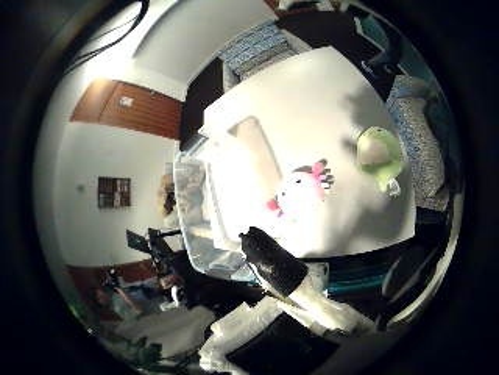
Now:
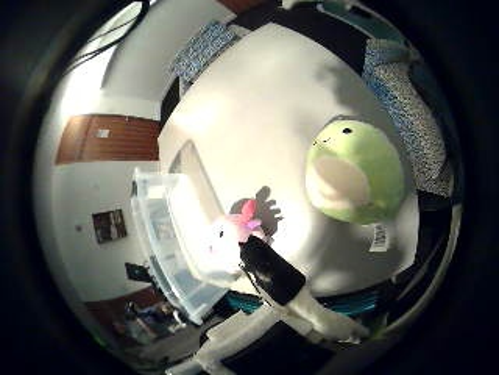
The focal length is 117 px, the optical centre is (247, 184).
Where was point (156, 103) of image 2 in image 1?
[184, 86]
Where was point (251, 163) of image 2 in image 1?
[315, 141]
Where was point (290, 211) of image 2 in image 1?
[340, 177]
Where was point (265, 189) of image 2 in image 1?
[324, 160]
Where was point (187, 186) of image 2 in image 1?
[247, 152]
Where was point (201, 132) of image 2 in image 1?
[268, 112]
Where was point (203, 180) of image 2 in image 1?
[265, 149]
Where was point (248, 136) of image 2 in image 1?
[315, 123]
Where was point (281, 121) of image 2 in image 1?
[339, 119]
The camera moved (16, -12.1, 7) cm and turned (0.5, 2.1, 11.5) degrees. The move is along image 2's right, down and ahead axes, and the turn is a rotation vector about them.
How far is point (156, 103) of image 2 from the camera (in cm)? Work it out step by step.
Same point in image 1: (184, 86)
Lens distortion: too large to triangulate
Estimated depth ≈ 264.8 cm
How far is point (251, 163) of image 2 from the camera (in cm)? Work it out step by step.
Same point in image 1: (315, 141)
Lens distortion: too large to triangulate
Estimated depth ≈ 25.7 cm
